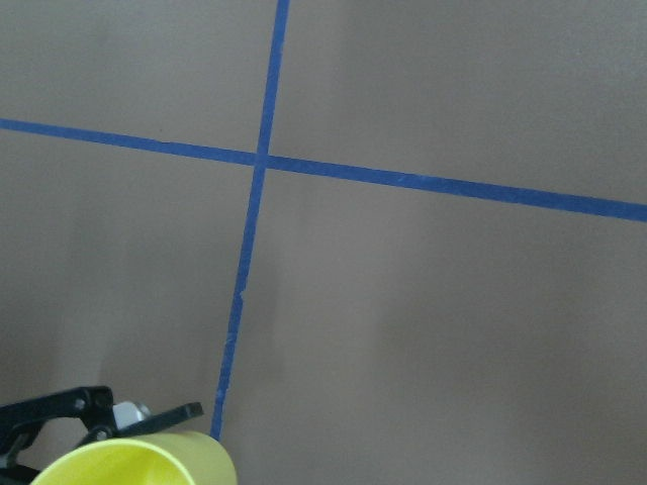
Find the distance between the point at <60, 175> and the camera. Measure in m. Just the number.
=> 0.435
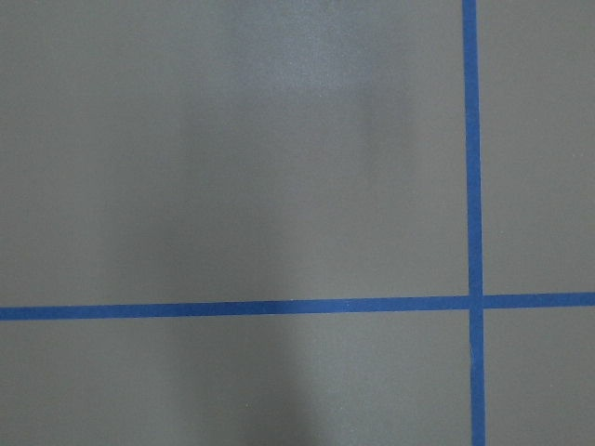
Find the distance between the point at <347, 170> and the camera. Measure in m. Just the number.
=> 0.316
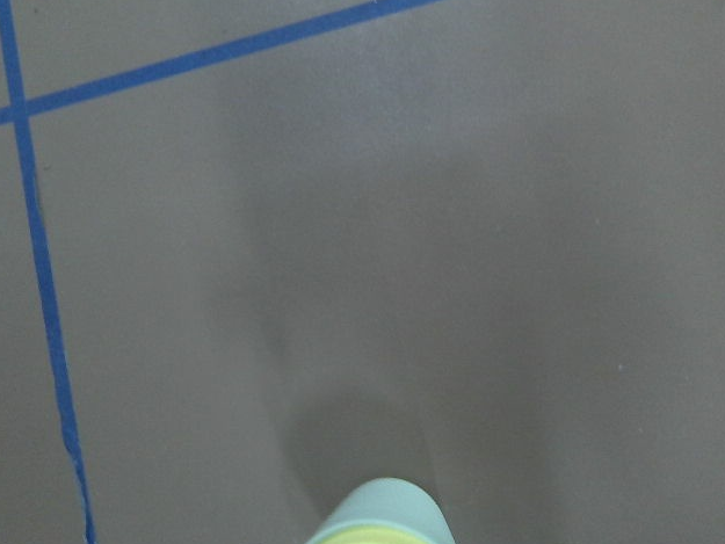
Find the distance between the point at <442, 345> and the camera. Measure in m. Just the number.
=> 0.288
